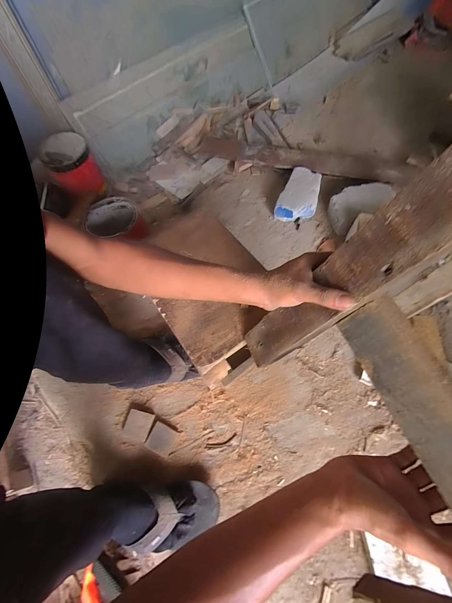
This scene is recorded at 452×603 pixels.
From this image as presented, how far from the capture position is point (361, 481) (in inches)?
10.27

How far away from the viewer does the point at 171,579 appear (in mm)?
246

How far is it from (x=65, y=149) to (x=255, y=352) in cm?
89.2

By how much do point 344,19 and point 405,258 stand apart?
1975 millimetres

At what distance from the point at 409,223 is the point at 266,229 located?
645 mm

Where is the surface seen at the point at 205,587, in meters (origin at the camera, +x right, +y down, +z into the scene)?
(-0.019, 0.262, 0.232)

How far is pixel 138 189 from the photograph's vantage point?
3.053 ft

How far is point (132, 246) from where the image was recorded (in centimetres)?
36.8

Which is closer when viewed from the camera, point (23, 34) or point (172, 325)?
point (172, 325)

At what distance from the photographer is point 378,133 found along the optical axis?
106.7 centimetres

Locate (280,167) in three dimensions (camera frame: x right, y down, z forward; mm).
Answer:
(192, -477, 898)

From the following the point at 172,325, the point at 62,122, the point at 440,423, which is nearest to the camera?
the point at 440,423

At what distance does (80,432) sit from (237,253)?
561 millimetres

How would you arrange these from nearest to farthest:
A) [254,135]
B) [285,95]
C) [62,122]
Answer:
[62,122]
[254,135]
[285,95]

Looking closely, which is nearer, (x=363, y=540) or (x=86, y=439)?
(x=363, y=540)

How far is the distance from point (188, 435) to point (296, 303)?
442 mm

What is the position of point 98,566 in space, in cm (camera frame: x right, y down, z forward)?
(-25.2, 52.2, 49.8)

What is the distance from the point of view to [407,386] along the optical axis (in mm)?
257

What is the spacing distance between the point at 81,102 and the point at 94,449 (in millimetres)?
1034

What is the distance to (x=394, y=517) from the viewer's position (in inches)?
8.95

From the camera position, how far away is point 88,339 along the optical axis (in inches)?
13.21

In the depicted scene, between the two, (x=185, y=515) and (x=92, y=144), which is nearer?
(x=185, y=515)

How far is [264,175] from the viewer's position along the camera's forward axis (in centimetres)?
92.8
